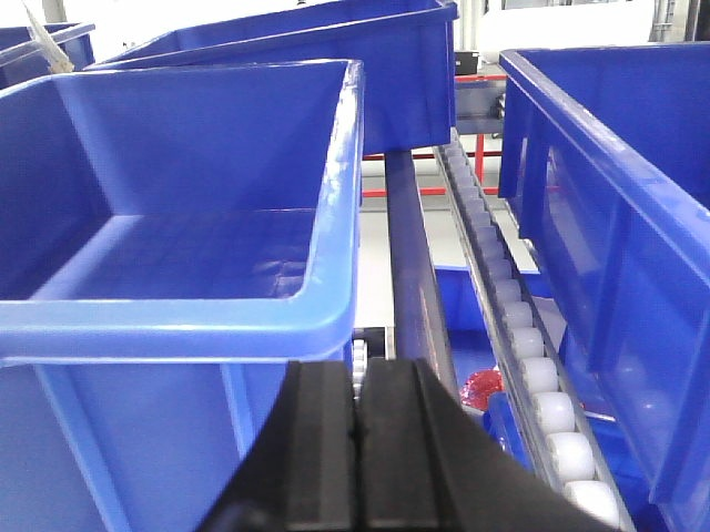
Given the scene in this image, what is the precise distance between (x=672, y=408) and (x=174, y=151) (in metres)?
0.521

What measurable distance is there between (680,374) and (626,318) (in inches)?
2.43

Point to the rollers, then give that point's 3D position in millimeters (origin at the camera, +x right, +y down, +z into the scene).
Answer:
(533,378), at (129, 95, 397)

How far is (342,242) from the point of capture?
0.695 ft

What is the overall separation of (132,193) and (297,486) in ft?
2.031

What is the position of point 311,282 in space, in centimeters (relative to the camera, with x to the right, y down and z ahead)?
(-1.4, 1.2, 18.5)

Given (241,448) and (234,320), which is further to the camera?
(241,448)

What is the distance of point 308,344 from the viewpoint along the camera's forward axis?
6.54 inches

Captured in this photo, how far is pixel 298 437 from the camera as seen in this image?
0.087 meters

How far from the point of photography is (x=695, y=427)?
0.854 ft

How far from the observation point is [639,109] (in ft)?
1.943

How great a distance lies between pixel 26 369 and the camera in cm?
18.4

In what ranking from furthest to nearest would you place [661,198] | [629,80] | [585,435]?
1. [629,80]
2. [585,435]
3. [661,198]

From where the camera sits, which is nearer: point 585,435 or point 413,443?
point 413,443

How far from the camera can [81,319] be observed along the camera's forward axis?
0.176m

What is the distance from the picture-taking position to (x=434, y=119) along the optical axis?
2.318 ft

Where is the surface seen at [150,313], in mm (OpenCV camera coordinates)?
(-63, 21, 172)

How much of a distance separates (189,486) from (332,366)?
0.150m
